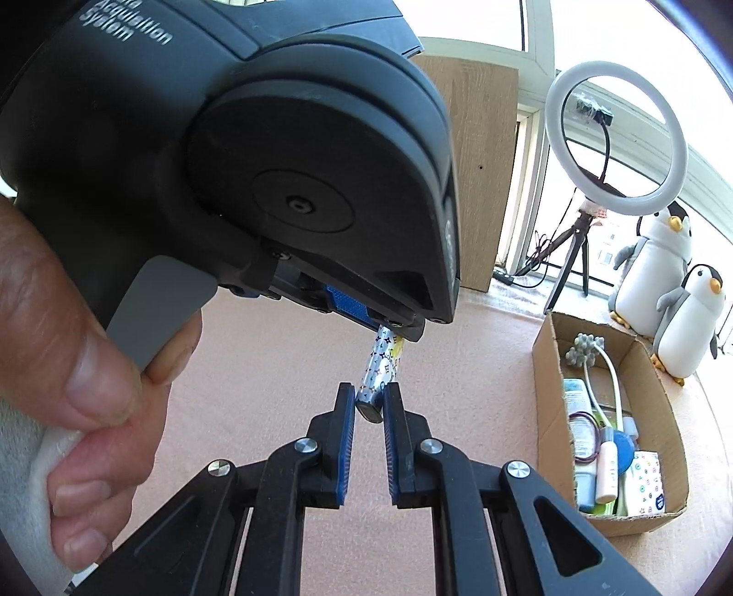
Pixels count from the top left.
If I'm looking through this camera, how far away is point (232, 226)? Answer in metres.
roughly 0.060 metres
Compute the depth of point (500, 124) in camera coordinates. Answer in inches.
roughly 12.6 inches
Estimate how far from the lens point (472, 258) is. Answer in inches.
roughly 16.5 inches
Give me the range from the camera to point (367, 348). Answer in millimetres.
roughly 313 millimetres
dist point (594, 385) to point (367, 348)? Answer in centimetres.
roughly 28.8 centimetres
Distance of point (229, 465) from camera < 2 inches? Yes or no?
no
